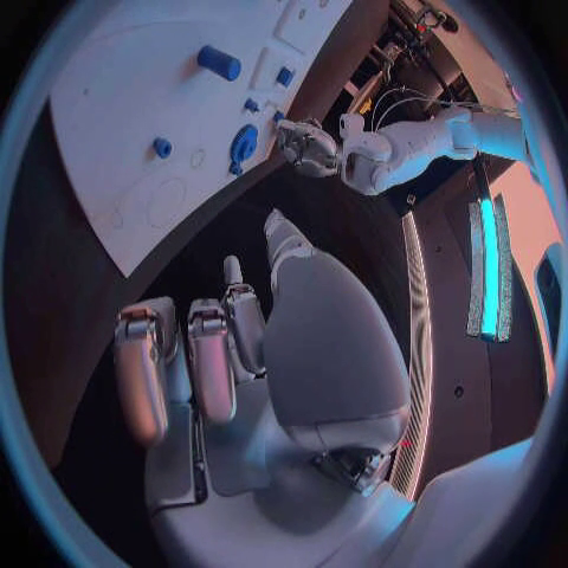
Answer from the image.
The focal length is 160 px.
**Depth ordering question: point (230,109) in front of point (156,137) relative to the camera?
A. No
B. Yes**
A

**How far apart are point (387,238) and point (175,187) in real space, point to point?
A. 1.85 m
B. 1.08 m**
A

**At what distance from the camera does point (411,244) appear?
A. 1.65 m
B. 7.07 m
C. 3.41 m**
A

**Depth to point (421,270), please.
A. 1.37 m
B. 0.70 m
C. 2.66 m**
A

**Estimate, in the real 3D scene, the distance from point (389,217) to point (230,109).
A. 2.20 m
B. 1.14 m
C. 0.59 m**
A

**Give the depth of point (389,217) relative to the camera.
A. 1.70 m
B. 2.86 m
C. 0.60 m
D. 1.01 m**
A

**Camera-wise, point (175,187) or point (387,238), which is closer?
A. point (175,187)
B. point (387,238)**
A

